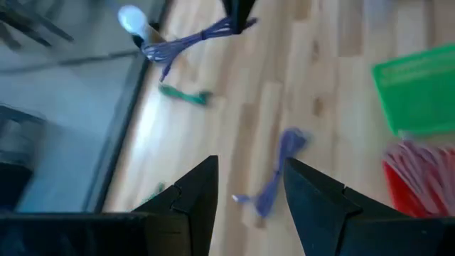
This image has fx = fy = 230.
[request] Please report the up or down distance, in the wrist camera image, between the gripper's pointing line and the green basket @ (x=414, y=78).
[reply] 1.0 centimeters up
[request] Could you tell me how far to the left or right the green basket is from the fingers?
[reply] 27.9 centimeters to the right
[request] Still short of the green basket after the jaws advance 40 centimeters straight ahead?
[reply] no
